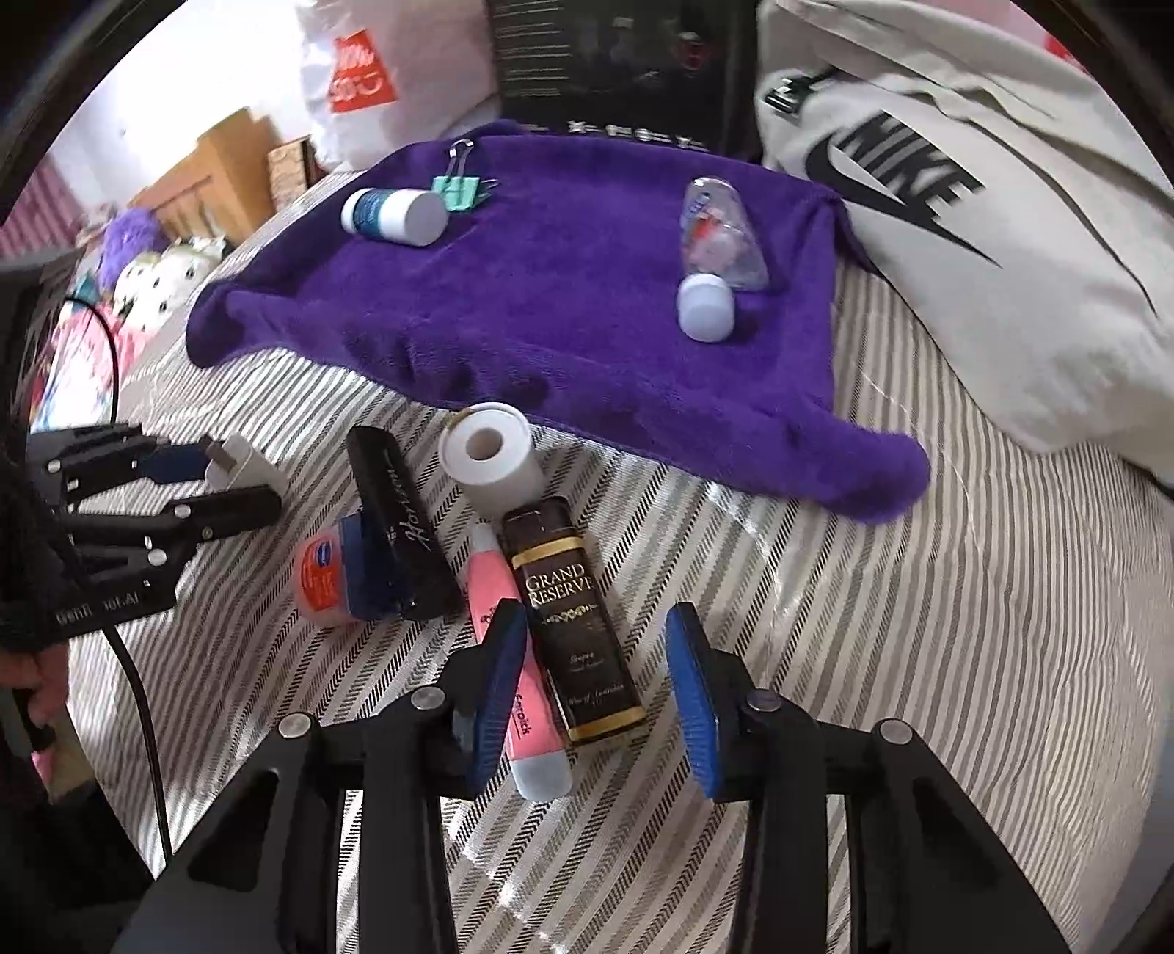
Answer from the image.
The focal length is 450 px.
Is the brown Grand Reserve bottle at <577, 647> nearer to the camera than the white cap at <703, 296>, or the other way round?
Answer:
the brown Grand Reserve bottle
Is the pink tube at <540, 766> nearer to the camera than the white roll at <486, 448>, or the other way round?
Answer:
the pink tube
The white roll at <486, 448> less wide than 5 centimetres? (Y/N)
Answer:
Y
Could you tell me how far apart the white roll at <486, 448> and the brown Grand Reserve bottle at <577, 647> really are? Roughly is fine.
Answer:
7 centimetres
